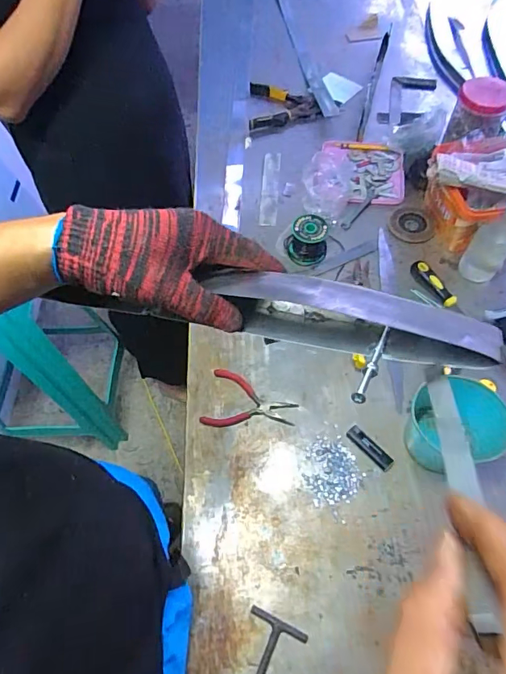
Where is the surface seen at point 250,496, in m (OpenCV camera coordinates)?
(-0.005, 0.242, 0.686)

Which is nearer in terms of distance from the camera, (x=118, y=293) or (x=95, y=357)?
(x=118, y=293)

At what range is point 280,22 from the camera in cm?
149.6

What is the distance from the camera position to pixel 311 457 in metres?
0.71

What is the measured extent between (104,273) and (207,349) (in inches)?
20.03

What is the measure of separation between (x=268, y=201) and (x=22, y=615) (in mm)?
887

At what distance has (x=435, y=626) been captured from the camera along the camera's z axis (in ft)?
0.48

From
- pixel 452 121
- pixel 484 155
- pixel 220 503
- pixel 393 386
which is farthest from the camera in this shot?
pixel 452 121

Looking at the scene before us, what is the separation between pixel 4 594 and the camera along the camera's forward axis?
257mm

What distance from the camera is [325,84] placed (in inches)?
47.50

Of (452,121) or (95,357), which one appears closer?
(452,121)

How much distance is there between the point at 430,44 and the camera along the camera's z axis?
131.4 cm

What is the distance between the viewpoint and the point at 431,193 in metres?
0.93

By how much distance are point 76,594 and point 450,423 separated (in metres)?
0.27

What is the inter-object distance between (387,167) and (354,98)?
0.827 ft

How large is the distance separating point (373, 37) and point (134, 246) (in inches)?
53.73

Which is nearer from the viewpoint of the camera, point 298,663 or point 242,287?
point 242,287

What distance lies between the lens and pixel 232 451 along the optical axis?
28.33 inches

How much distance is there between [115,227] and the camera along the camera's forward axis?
309mm

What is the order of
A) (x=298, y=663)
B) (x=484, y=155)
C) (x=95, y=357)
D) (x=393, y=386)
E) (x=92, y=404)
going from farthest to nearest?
(x=95, y=357) → (x=92, y=404) → (x=484, y=155) → (x=393, y=386) → (x=298, y=663)

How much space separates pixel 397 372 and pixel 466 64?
1009mm

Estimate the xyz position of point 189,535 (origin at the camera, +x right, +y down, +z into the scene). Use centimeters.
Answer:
(-9.3, 29.0, 66.4)

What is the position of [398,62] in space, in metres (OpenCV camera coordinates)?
(0.401, -0.759, 1.256)
